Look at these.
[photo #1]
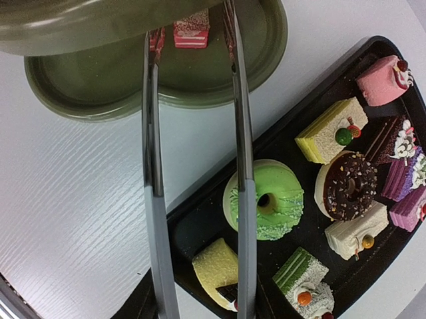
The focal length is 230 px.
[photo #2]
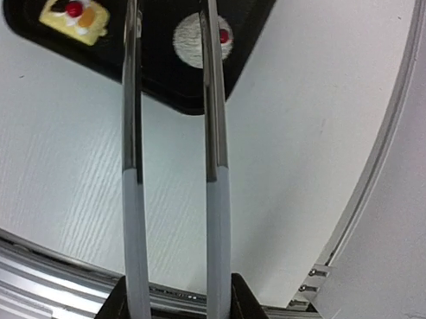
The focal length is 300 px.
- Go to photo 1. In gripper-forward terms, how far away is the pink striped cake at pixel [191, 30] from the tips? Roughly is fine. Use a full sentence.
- The forward distance from the fingertips along the gripper's pointing direction to the pink striped cake at pixel [191, 30] is 123 mm.
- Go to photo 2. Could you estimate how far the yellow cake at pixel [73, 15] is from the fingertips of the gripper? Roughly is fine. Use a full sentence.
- The yellow cake at pixel [73, 15] is located 205 mm from the end effector's fingertips.
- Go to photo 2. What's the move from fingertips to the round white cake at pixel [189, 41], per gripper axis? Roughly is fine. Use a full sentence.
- The TCP reaches the round white cake at pixel [189, 41] after a tool-frame translation of 8 mm to the right, 51 mm up and 210 mm forward.
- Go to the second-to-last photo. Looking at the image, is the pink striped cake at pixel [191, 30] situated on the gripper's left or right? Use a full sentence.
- In the photo, the pink striped cake at pixel [191, 30] is found to the left of the gripper.
